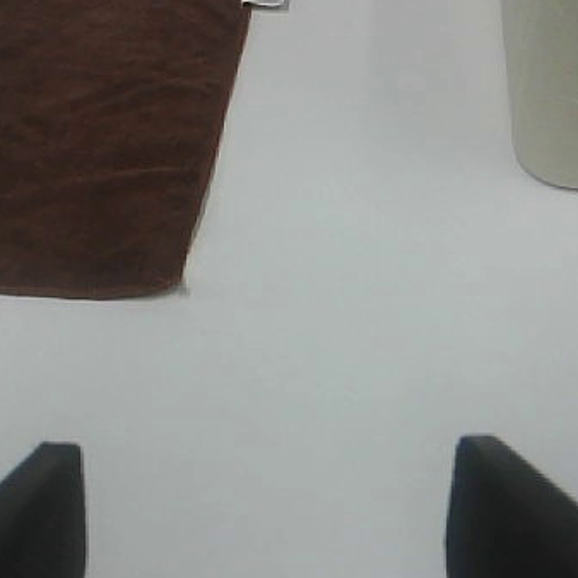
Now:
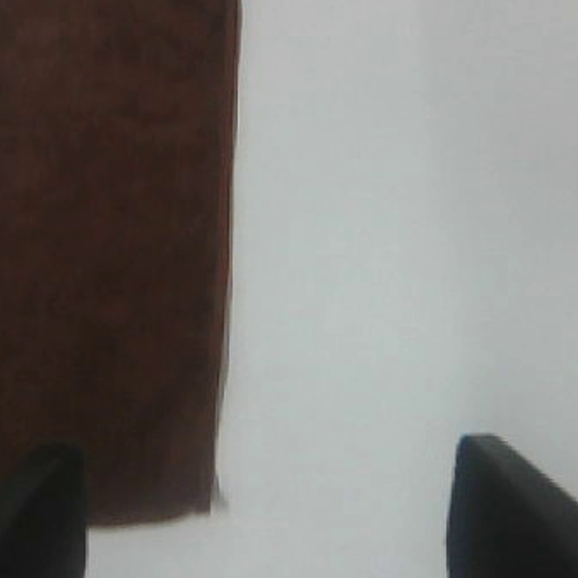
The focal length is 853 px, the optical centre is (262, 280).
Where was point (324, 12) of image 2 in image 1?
[306, 35]
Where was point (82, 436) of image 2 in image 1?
[89, 245]
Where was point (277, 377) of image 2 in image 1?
[242, 232]
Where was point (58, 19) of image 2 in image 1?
[117, 10]
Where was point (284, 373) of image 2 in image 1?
[247, 230]
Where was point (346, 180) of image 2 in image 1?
[309, 125]
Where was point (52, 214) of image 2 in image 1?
[91, 113]
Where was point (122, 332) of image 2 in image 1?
[131, 188]
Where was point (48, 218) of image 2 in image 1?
[88, 115]
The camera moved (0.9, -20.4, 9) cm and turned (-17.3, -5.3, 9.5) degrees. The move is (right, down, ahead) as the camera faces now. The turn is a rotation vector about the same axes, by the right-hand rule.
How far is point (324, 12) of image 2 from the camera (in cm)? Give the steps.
Match in image 1: (306, 35)
Lens distortion: small
With the camera's turn undone = (306, 35) rotated by (17.3, 5.3, -9.5) degrees = (327, -295)
Parallax in y = -295 − 12 = -307 px
Pixels from centre = -295 − 280 = -575 px
Depth = (focal length × move down − pixels from centre × move ahead) / parallax = (853 × (-20.4) − (-575) × 9) / (-307) = (-17401.2 − (-5175)) / (-307) = -12226.2 / (-307) = 39.8 cm
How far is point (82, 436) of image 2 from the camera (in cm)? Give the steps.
Match in image 1: (89, 245)
Lens distortion: small
With the camera's turn undone = (89, 245) rotated by (17.3, 5.3, -9.5) degrees = (137, 4)
Parallax in y = 4 − 436 = -432 px
Pixels from centre = 4 − 280 = -276 px
Depth = (focal length × move down − pixels from centre × move ahead) / parallax = (853 × (-20.4) − (-276) × 9) / (-432) = (-17401.2 − (-2484)) / (-432) = -14917.2 / (-432) = 34.5 cm
